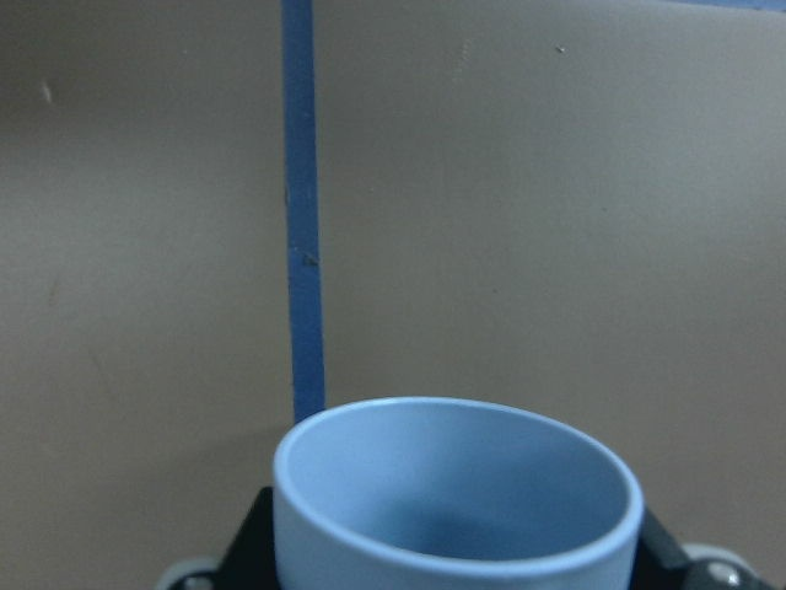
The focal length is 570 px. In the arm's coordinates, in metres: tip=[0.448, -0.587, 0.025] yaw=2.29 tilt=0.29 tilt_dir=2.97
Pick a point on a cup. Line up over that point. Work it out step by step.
Cup: pixel (405, 492)
Going straight down, the gripper lands at: (438, 502)
Error right in the picture: about -0.009 m
Error up in the picture: about 0.003 m
Picture right, in the arm's axes = (cos(yaw), sin(yaw)) = (cos(2.29), sin(2.29)) = (-0.659, 0.752)
Picture up, in the arm's axes = (-sin(yaw), cos(yaw)) = (-0.752, -0.659)
Move = error right * picture right + error up * picture up = -0.009 * (-0.659, 0.752) + 0.003 * (-0.752, -0.659) = (0.004, -0.009) m
Target = tip + move = (0.448, -0.587) + (0.004, -0.009) = (0.452, -0.596) m
Distance to move = sqrt(0.004^2 + (-0.009)^2) = 0.010 m
Lined up before moving (within 0.02 m)? 0.010 < 0.02, so yes
